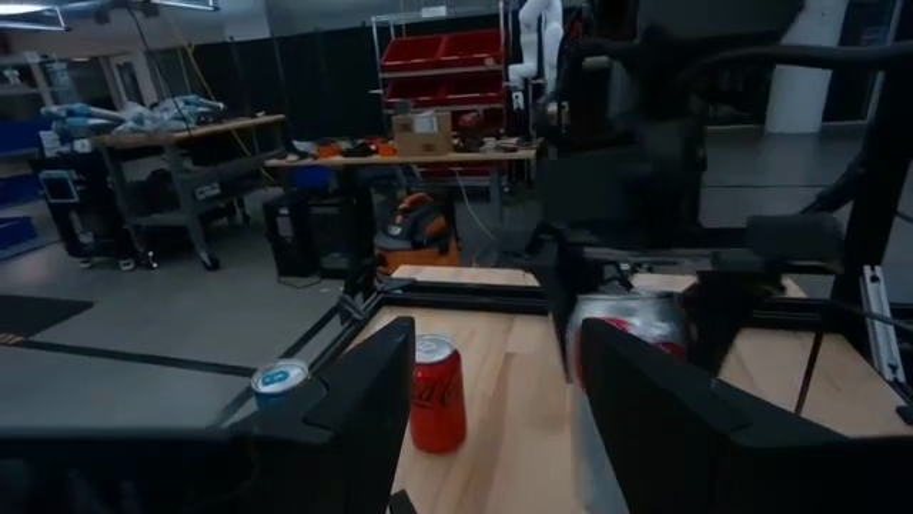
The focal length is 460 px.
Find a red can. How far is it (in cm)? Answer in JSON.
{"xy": [437, 393], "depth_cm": 47.1}
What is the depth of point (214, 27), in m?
4.270
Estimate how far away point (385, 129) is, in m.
3.989
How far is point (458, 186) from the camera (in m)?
3.544
